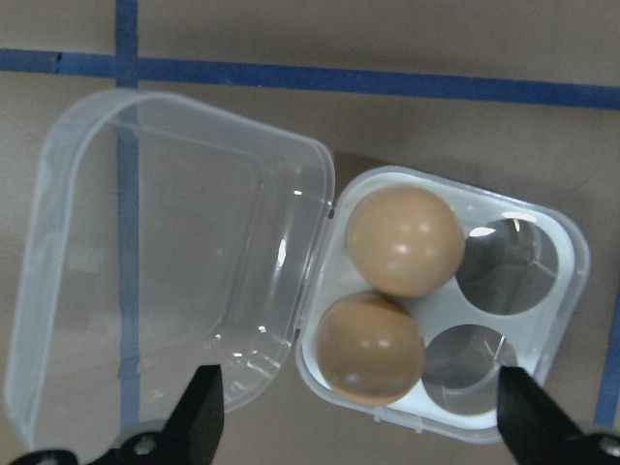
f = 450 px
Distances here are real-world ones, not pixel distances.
pixel 294,74 / pixel 382,239 distance: 9.4 centimeters
distance from camera to pixel 538,406: 11.5 centimeters
camera range to pixel 201,415: 12.1 centimeters
real distance pixel 201,415 to pixel 374,38: 16.6 centimeters
farther from viewpoint pixel 374,38 vs pixel 251,407: pixel 251,407
real distance pixel 503,198 to pixel 251,407: 15.8 centimeters
pixel 503,198 camera distance: 19.0 centimeters
